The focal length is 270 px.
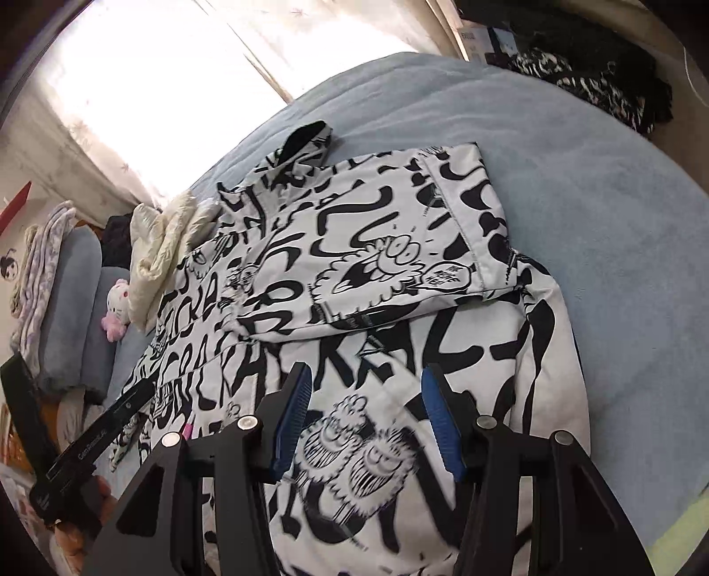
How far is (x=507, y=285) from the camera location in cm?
23.3

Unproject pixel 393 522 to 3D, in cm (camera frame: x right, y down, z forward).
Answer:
(2.6, 17.3, 16.4)

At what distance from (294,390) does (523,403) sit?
17.2 cm

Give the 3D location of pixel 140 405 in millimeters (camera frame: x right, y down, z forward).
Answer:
(-561, 261, 492)

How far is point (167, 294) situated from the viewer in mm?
650

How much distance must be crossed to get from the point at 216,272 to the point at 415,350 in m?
0.525

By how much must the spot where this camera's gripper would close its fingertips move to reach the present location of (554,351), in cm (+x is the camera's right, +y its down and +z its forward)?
(15.4, 0.3, 4.8)

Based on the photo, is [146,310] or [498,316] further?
[146,310]

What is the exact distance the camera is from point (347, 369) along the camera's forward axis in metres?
0.295

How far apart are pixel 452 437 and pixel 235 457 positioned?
0.216 ft

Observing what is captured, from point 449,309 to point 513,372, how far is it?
3.88 inches

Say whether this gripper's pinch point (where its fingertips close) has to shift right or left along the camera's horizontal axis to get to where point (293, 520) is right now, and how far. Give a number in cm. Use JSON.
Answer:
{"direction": "left", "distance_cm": 6.8}

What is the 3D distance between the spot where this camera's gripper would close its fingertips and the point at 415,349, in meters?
0.148

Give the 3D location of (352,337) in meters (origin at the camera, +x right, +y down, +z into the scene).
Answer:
(-0.009, 0.040, 0.314)

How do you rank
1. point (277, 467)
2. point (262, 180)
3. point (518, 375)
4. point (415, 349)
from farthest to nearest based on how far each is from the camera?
point (262, 180), point (415, 349), point (518, 375), point (277, 467)

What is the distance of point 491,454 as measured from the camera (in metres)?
0.060

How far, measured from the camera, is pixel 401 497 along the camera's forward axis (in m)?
0.176

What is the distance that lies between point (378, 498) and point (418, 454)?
0.052m

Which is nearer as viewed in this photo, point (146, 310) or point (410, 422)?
point (410, 422)

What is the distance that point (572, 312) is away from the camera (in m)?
0.213

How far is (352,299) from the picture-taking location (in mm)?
330

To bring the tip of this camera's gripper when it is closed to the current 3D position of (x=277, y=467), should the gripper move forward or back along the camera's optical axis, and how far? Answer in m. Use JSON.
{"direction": "back", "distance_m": 0.063}

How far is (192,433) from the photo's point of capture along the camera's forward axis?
374mm

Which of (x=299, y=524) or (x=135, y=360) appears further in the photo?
(x=135, y=360)

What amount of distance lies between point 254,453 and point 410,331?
0.229 m

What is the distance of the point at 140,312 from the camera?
681mm

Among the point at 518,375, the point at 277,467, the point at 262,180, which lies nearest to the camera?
the point at 277,467
